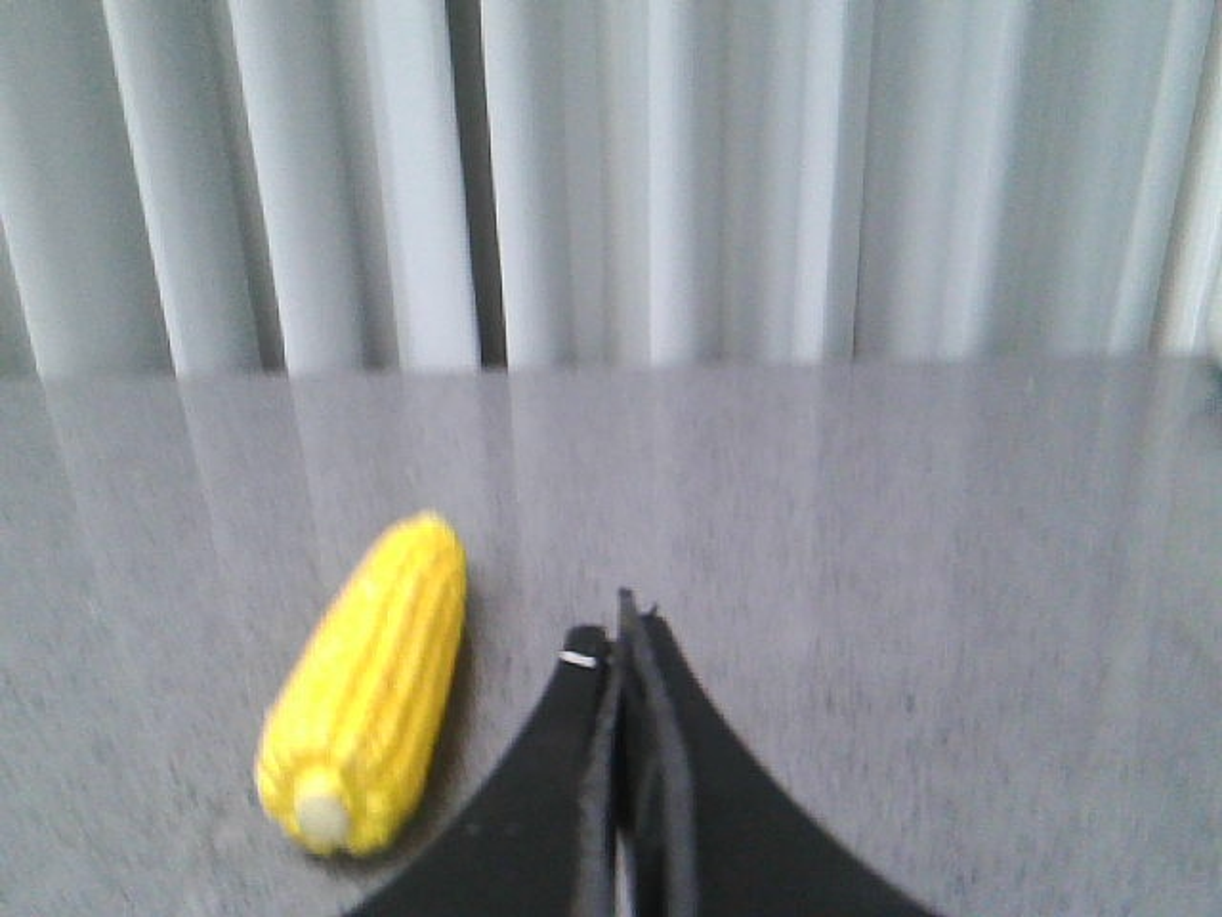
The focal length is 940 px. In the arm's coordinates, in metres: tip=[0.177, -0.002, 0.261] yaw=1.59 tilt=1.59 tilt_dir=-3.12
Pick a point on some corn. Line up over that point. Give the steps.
Corn: pixel (373, 677)
Going straight down, the gripper lands: below the picture
Error right in the picture ≈ -0.084 m
Error up in the picture ≈ 0.152 m
Picture right, in the arm's axes = (cos(yaw), sin(yaw)) = (cos(1.59), sin(1.59)) = (-0.019, 1.000)
Picture up, in the arm's axes = (-sin(yaw), cos(yaw)) = (-1.000, -0.019)
Move = error right · picture right + error up · picture up = -0.084 · (-0.019, 1.000) + 0.152 · (-1.000, -0.019) = (-0.150, -0.087) m
Target = tip + move = (0.177, -0.002) + (-0.150, -0.087) = (0.027, -0.089) m
Distance to move = √((-0.150)² + (-0.087)²) = 0.173 m
Lined up to begin with (within 0.02 m)? 0.173 ≥ 0.02, so no
